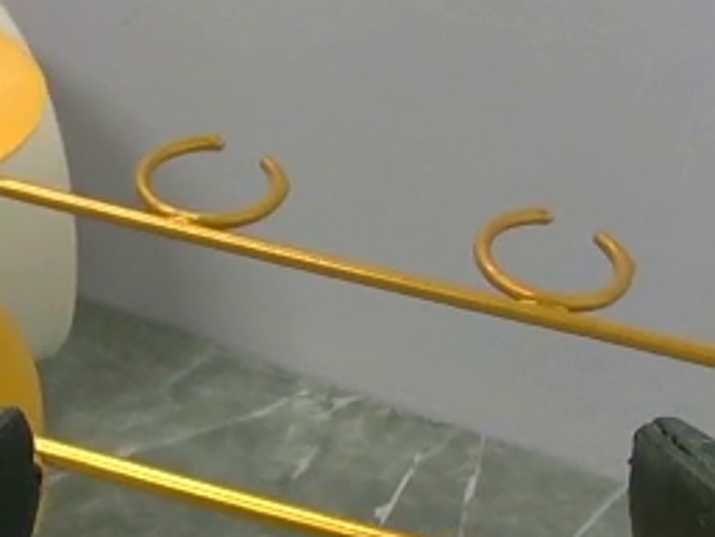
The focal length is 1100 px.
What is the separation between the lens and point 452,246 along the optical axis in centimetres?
63.1

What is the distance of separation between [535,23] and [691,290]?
16.6cm

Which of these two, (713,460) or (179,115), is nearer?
(713,460)

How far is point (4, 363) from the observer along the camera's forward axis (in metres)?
0.315

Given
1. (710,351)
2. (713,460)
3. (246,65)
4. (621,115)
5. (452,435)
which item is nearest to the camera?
(713,460)

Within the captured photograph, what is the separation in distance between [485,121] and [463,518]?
0.226 m

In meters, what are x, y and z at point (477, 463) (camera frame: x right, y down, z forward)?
(0.073, 0.119, 0.664)

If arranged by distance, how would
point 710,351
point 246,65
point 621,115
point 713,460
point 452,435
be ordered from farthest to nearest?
point 452,435, point 246,65, point 621,115, point 710,351, point 713,460

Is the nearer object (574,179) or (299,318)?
(574,179)

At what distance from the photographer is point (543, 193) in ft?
1.938

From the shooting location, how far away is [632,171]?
1.848 feet

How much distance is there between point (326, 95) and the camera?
61.4cm

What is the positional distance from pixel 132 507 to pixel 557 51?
0.337 m

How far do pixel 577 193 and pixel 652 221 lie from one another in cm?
4.2

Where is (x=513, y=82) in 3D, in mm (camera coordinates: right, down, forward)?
(80, -96, 565)

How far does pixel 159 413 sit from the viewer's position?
2.218 feet

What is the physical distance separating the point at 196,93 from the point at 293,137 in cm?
6.5

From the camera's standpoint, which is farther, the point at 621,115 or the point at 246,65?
the point at 246,65

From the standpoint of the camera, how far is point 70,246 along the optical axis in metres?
0.584

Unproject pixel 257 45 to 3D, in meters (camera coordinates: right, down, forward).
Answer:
(-0.055, -0.124, 0.615)

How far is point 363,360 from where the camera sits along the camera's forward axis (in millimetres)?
701

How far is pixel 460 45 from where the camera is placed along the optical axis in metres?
0.567

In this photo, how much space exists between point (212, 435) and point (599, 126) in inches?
11.57
